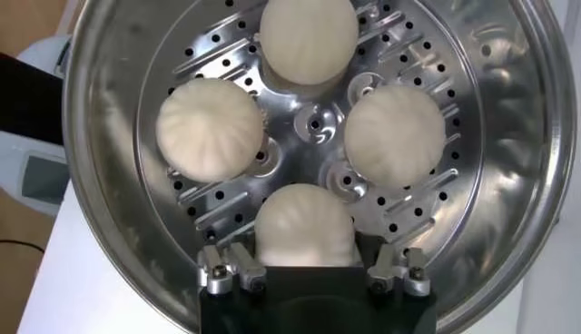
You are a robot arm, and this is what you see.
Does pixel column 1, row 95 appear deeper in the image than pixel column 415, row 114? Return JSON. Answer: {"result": true}
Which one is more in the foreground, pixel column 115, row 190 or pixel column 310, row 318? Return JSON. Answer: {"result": "pixel column 310, row 318"}
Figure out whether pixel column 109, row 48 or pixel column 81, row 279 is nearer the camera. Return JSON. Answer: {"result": "pixel column 109, row 48"}
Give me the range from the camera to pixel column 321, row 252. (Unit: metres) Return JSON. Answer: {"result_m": 0.219}
